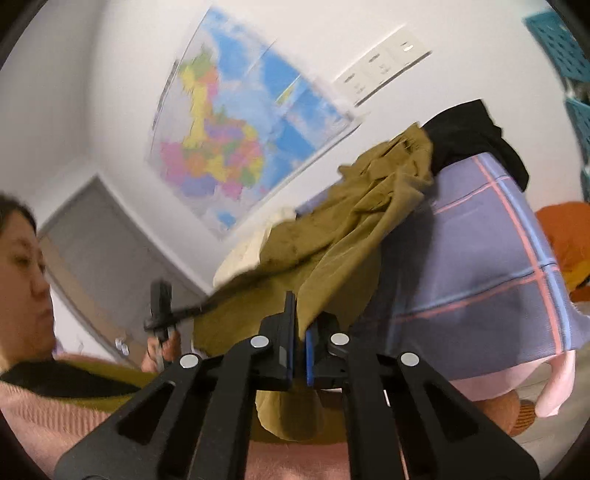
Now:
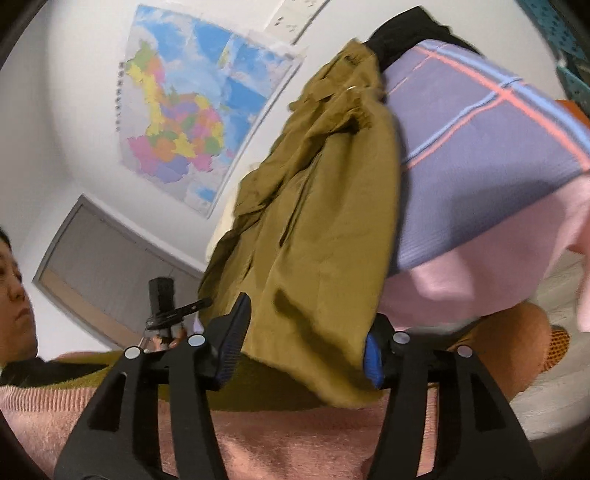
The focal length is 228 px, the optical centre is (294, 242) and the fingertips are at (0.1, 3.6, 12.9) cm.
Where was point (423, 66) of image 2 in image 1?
[482, 192]
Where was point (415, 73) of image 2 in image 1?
[475, 198]
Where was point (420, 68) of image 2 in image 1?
[479, 193]
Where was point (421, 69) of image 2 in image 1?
[481, 197]
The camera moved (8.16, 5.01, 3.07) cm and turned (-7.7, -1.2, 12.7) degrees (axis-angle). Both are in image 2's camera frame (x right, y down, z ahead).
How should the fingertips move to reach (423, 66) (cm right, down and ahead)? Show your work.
In image 1: (482, 192)
Lens distortion: too large to triangulate
Depth by eye ≈ 15.0 cm
Right of the camera ≈ 13.1 cm
Down from the camera ≈ -17.9 cm
Offset = (right, down, depth) - fingertips = (13.1, -17.9, 15.0) - (0.1, 3.6, 12.9) = (13.0, -21.5, 2.1) cm
Between the fingers? no
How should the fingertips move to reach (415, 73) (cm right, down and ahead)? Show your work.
In image 1: (475, 198)
Lens distortion: too large to triangulate
Depth by eye ≈ 16.2 cm
Right of the camera ≈ 12.5 cm
Down from the camera ≈ -17.5 cm
Offset = (right, down, depth) - fingertips = (12.5, -17.5, 16.2) - (0.1, 3.6, 12.9) = (12.4, -21.1, 3.3) cm
Between the fingers? no
